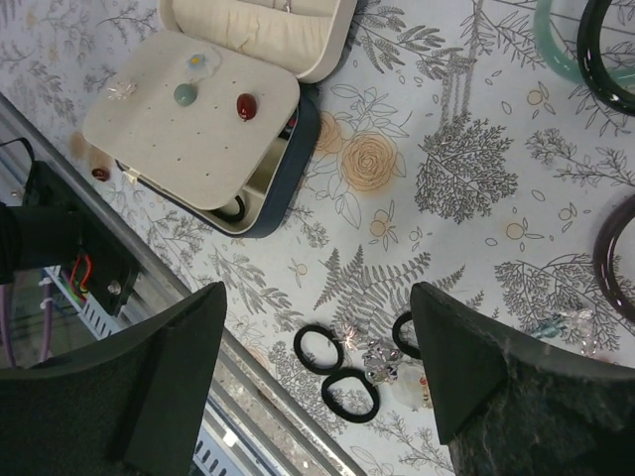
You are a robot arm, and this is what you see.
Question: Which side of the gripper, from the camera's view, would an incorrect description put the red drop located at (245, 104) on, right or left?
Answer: Right.

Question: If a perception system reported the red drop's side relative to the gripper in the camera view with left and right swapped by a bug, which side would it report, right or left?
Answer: Right.

